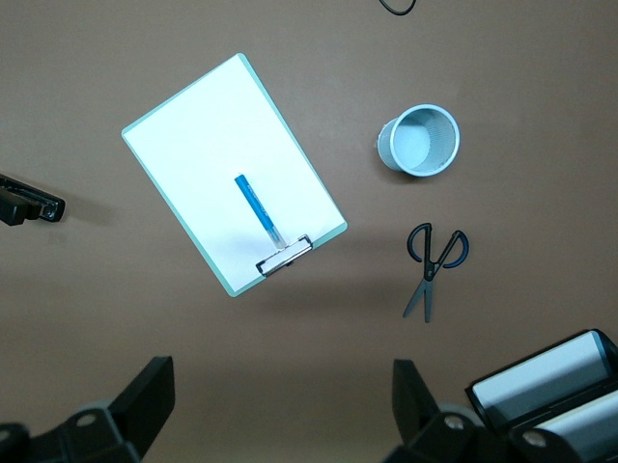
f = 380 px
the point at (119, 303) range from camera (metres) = 0.606
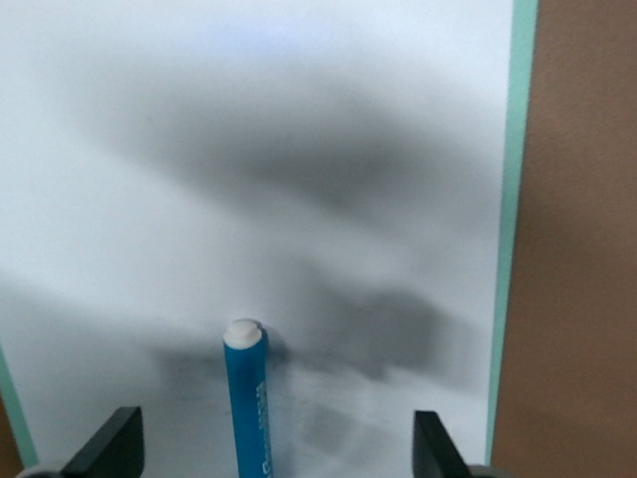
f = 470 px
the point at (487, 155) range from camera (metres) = 0.164
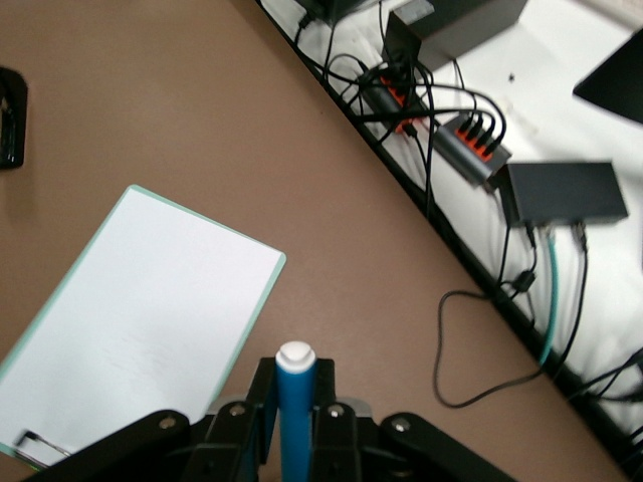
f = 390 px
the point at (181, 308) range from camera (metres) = 0.443
